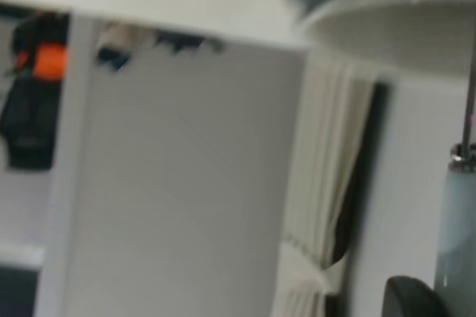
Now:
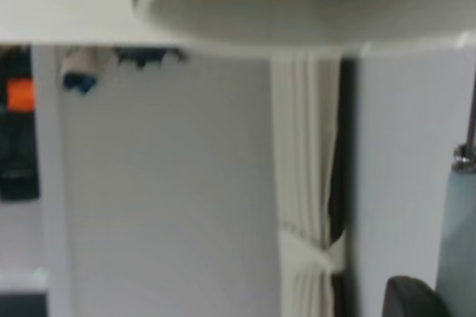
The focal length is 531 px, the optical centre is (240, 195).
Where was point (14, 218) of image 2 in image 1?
[19, 185]
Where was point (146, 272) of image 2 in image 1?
[146, 260]
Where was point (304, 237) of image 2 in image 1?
[305, 253]
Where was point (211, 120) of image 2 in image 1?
[232, 120]
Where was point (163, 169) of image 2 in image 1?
[177, 161]
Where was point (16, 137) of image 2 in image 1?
[35, 106]
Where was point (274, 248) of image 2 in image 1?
[275, 256]
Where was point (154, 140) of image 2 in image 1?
[173, 131]
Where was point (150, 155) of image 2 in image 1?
[167, 145]
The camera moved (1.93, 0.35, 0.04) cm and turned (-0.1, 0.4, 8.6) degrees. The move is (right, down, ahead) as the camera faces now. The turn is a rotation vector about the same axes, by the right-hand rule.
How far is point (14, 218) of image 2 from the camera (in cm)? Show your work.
Match in image 1: (19, 185)
Lens distortion: small
Corrected for the turn = (19, 185) rotated by (0.1, -0.4, -8.6) degrees = (16, 218)
Parallax in x = 16 − 14 = 2 px, too small to triangulate
Depth by eye ≈ 390.7 cm
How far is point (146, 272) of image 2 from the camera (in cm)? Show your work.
Match in image 1: (146, 260)
Lens distortion: small
Corrected for the turn = (146, 260) rotated by (0.1, -0.4, -8.6) degrees = (153, 273)
Parallax in x = 153 − 146 = 7 px, too small to triangulate
Depth by eye ≈ 151.4 cm
